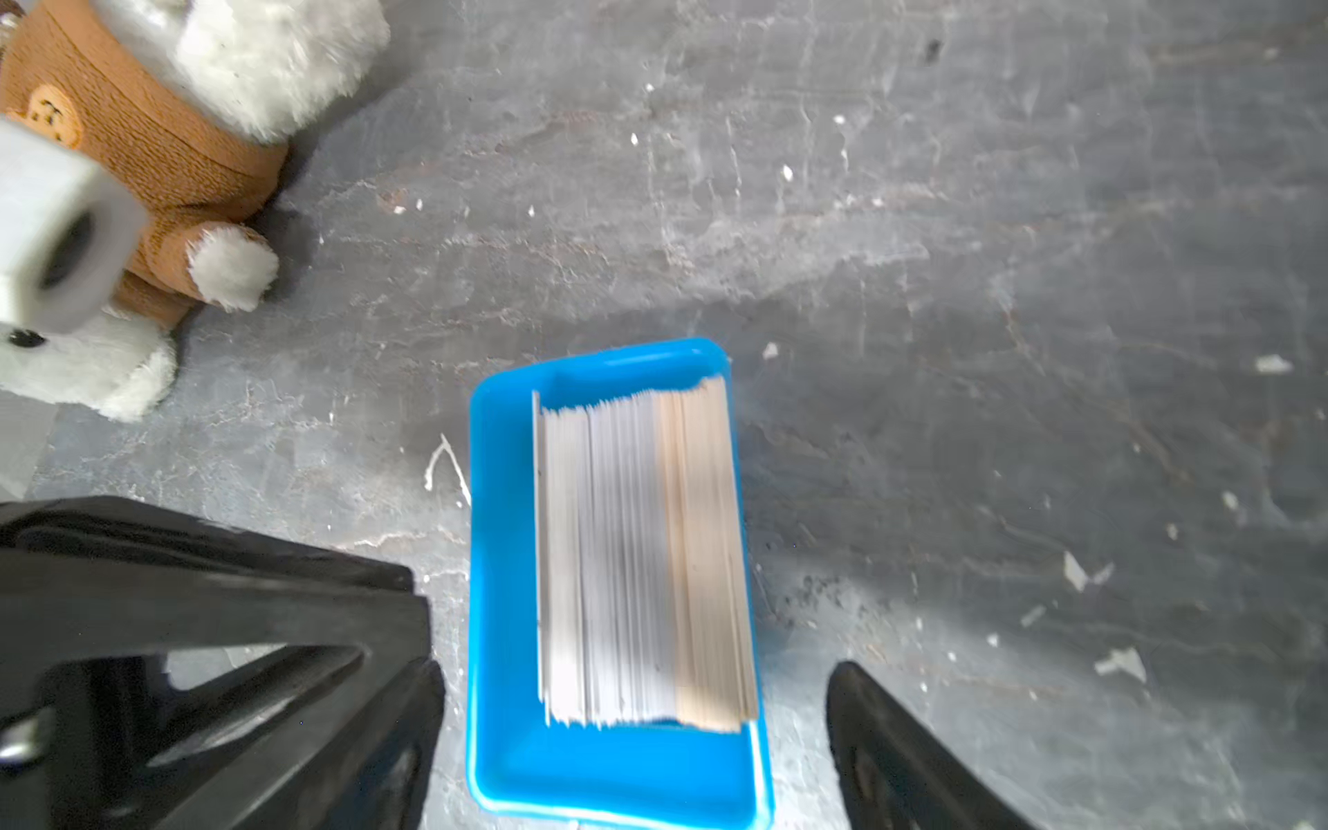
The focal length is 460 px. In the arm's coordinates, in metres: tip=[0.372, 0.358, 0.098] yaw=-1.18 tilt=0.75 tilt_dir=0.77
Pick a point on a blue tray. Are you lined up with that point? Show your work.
Blue tray: at (643, 776)
Where the gripper would land if lowered straight down: (672, 642)
Offset right in the image ≈ -0.016 m
Offset up in the image ≈ -0.041 m
Image right, in the arm's axes = (cos(yaw), sin(yaw)) = (cos(-1.18), sin(-1.18)) = (0.381, -0.925)
Image up, in the arm's axes = (-sin(yaw), cos(yaw)) = (0.925, 0.381)
Move = offset right × image right + offset up × image up = -0.016 × (0.381, -0.925) + (-0.041) × (0.925, 0.381) = (-0.044, -0.001) m
New position = tip + move = (0.372, 0.358) + (-0.044, -0.001) = (0.328, 0.357) m
Distance to move = √((-0.044)² + (-0.001)²) = 0.044 m
Lined up (within 0.02 m)? 0.044 ≥ 0.02, so no
